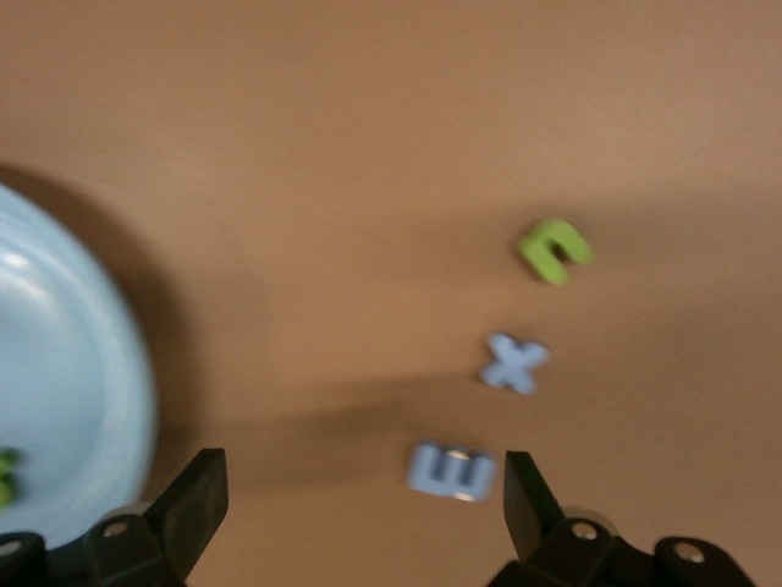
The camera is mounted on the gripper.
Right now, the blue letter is 7.3 cm from the gripper tips.
